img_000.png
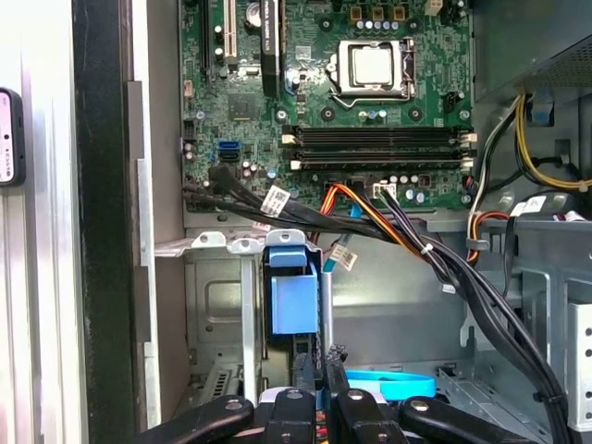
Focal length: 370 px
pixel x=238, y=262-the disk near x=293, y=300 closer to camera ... The disk near x=293, y=300
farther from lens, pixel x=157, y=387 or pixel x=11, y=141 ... Pixel x=11, y=141
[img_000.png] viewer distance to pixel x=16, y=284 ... 310 millimeters
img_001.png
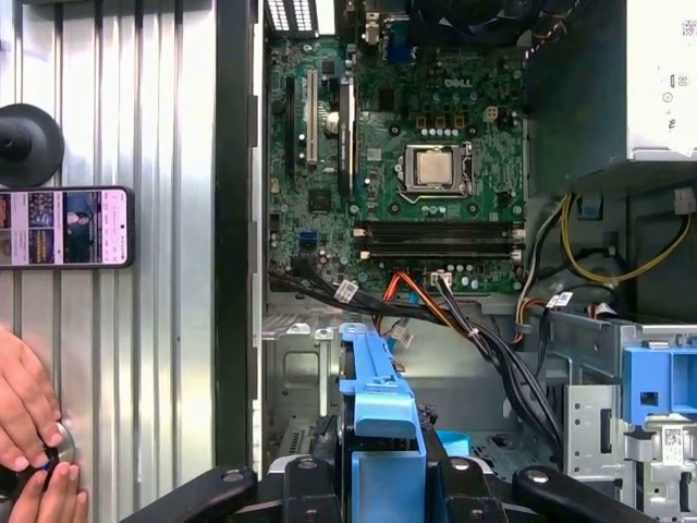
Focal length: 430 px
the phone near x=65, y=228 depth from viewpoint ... 413 millimeters
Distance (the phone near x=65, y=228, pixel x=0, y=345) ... 127 millimeters
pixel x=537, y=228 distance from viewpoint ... 422 millimeters
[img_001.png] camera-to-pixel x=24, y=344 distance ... 420 millimeters
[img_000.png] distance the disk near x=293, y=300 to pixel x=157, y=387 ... 68 millimeters
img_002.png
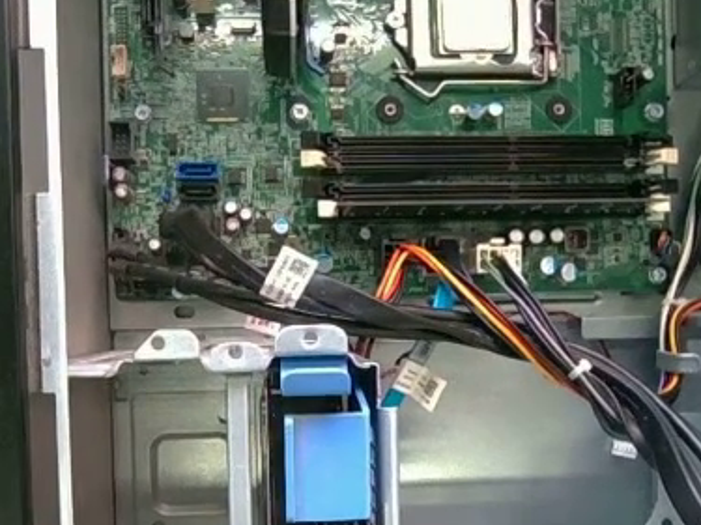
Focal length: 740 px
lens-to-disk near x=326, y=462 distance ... 176 millimeters
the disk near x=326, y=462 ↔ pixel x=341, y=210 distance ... 150 millimeters
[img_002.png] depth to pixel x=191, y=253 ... 279 millimeters
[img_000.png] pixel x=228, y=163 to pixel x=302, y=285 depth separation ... 133 millimeters
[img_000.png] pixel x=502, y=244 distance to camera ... 270 millimeters
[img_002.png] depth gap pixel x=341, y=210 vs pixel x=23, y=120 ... 146 millimeters
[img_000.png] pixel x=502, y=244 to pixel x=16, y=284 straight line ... 398 millimeters
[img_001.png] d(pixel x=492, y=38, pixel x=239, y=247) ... 274 millimeters
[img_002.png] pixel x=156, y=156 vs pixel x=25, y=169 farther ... Pixel x=156, y=156
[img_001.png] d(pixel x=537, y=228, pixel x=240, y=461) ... 338 millimeters
